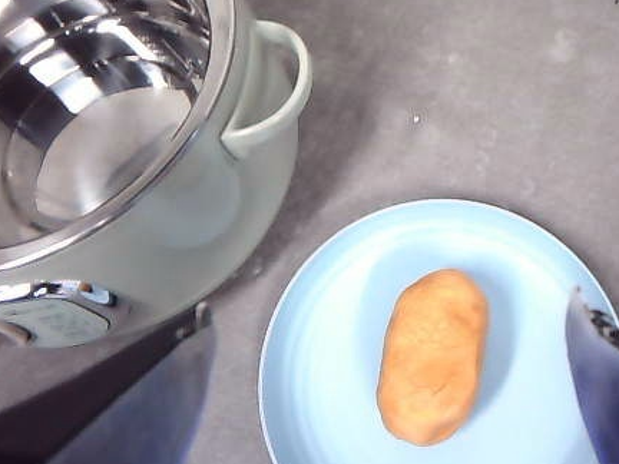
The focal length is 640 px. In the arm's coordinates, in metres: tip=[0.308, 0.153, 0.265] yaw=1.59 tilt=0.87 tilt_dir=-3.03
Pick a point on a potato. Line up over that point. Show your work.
Potato: at (432, 357)
Where the gripper would land: (434, 459)
Error right in the picture ≈ 0.001 m
Error up in the picture ≈ 0.041 m
Picture right, in the arm's axes = (cos(yaw), sin(yaw)) = (cos(1.59), sin(1.59)) = (-0.019, 1.000)
Picture up, in the arm's axes = (-sin(yaw), cos(yaw)) = (-1.000, -0.019)
Move = error right * picture right + error up * picture up = 0.001 * (-0.019, 1.000) + 0.041 * (-1.000, -0.019) = (-0.041, 0.000) m
Target = tip + move = (0.308, 0.153) + (-0.041, 0.000) = (0.267, 0.153) m
Length of the move = sqrt((-0.041)^2 + 0.000^2) = 0.041 m
Lined up before the move (within 0.02 m)? 0.041 >= 0.02, so no
